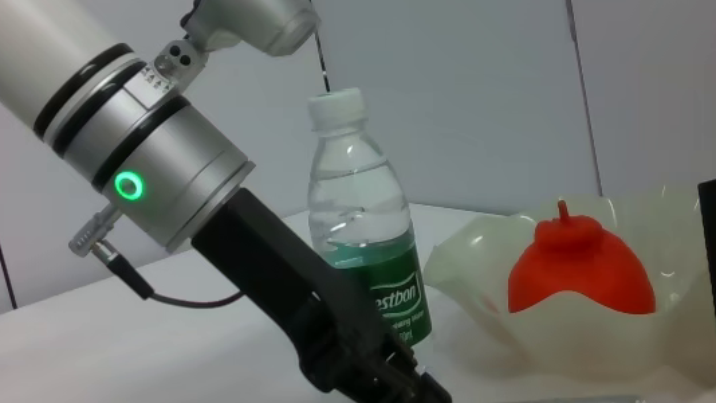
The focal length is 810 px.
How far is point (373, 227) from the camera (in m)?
0.45
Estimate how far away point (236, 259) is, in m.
0.36
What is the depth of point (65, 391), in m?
0.59
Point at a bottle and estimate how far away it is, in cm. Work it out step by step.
Pixel: (369, 238)
Edge pixels: (311, 232), (409, 210)
Size in the image = √((409 - 311)² + (232 - 210)²) = 100 px
Real size ≈ 5.8 cm
Distance = focal length · real size / size in the image = 810 · 5.8 / 100 = 47.0 cm
